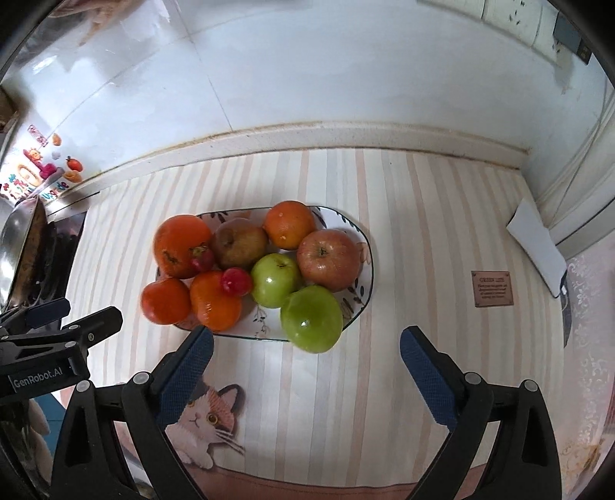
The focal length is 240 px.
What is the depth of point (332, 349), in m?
0.246
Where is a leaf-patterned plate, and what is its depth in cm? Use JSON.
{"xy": [259, 322], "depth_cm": 25.5}
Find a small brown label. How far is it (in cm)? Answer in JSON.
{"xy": [492, 285], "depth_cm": 24.2}
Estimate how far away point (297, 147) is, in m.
0.353
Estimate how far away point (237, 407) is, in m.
0.233
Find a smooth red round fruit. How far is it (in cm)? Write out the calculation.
Pixel: (238, 284)
Edges: (221, 282), (252, 282)
Apparent span = 252 - 221 = 31 px
True span ≈ 2.9 cm
Distance from the camera = focal length * true span / apparent span = 240 * 2.9 / 31 = 22.5 cm
